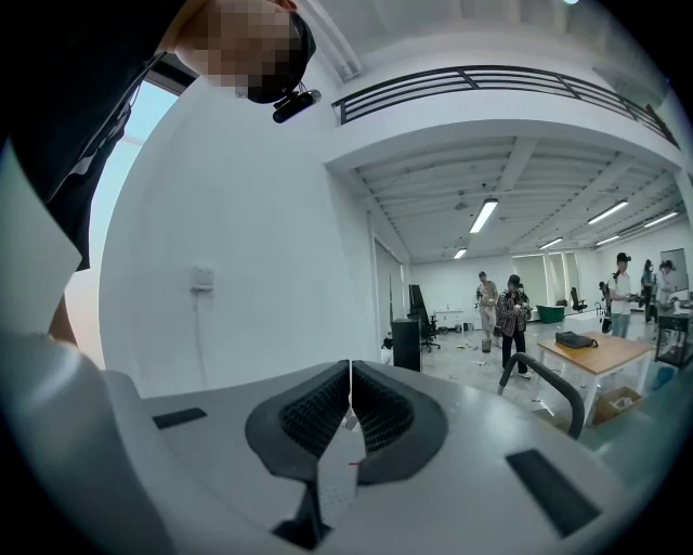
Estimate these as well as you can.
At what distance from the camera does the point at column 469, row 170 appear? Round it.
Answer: 154 centimeters or so.
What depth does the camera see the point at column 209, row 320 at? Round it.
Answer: The point at column 209, row 320 sits about 51 centimeters away.
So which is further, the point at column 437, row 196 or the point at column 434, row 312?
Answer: My answer is the point at column 434, row 312.
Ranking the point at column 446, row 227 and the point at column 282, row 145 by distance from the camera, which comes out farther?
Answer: The point at column 446, row 227.
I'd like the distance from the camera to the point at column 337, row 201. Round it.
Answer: Estimated at 152 centimeters.
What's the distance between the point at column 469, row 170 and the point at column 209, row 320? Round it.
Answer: approx 274 centimeters
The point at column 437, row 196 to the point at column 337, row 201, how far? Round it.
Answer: The distance is about 168 centimeters.
